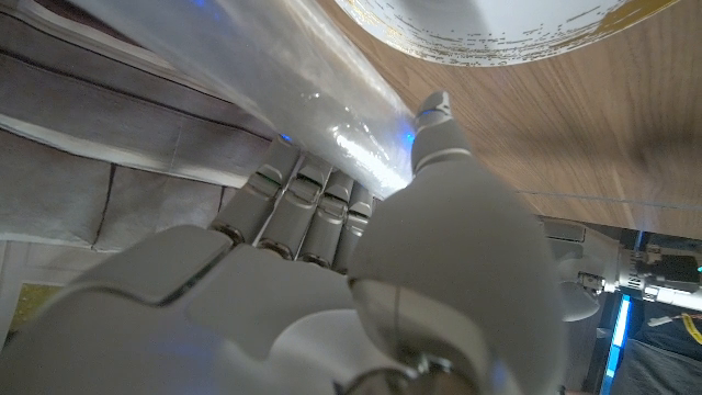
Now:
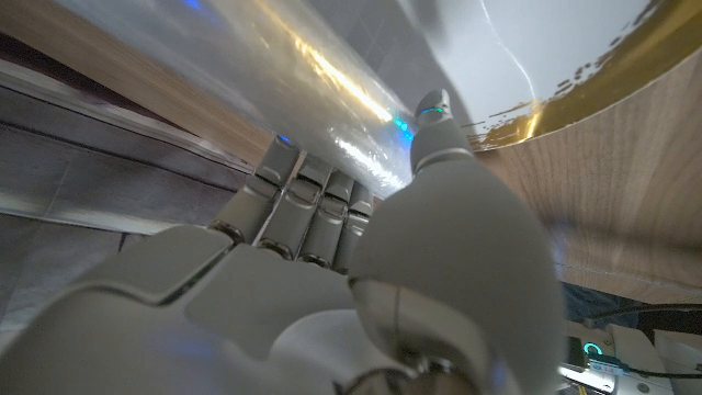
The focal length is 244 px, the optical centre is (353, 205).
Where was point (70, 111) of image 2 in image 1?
[180, 85]
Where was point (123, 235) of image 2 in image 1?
[224, 188]
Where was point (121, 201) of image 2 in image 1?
[220, 159]
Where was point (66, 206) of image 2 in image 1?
[184, 164]
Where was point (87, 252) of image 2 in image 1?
[201, 201]
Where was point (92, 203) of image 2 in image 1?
[201, 161]
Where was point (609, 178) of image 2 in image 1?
out of view
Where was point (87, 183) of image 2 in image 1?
[196, 145]
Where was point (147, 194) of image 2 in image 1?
[238, 154]
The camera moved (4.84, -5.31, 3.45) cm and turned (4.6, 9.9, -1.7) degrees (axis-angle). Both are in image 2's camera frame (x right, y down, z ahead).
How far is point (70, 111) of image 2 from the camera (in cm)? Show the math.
Match in image 1: (180, 85)
Lens distortion: small, but non-square pixels can throw off triangulation
Depth ≈ 40.7 cm
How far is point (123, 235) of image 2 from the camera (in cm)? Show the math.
Match in image 1: (224, 188)
Lens distortion: small
With the camera's turn undone = (224, 188) rotated by (-4.6, -9.9, 1.7) degrees = (165, 202)
Shift in x = 165 - 123 = 42 px
Pixels from centre = 165 - 353 = -188 px
Depth = (focal length × move right - pixels from centre × move ahead) / shift = (244 × 4.84 - (-188) × 3.45) / 42 = (1180.96 - (-648.6)) / 42 = 1829.56 / 42 = 43.6 cm
